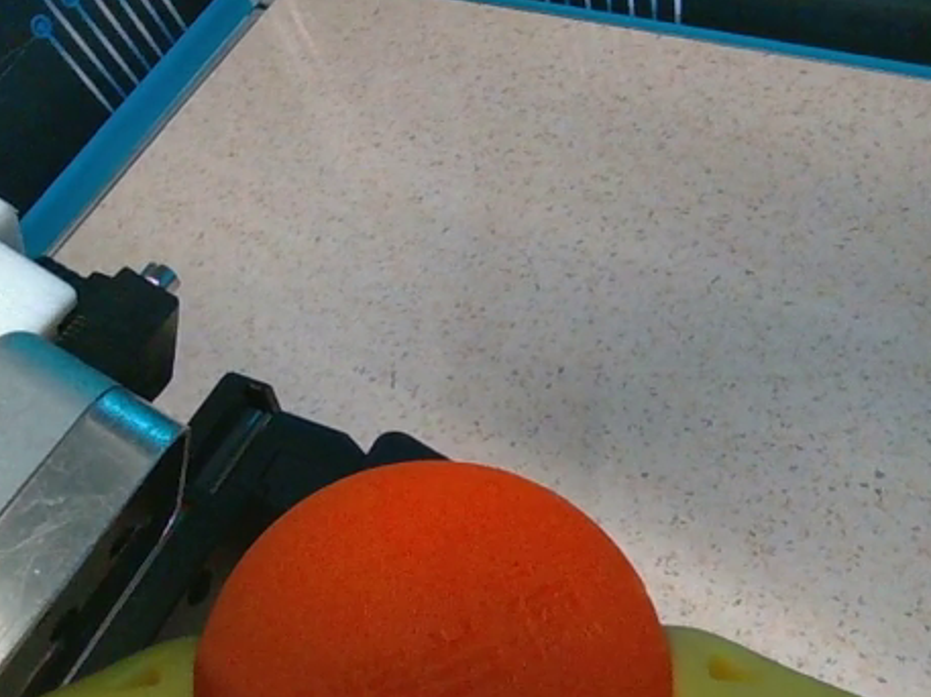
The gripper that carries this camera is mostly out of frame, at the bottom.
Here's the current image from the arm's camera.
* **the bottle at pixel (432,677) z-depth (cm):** 7.6
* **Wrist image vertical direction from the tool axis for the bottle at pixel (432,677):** up
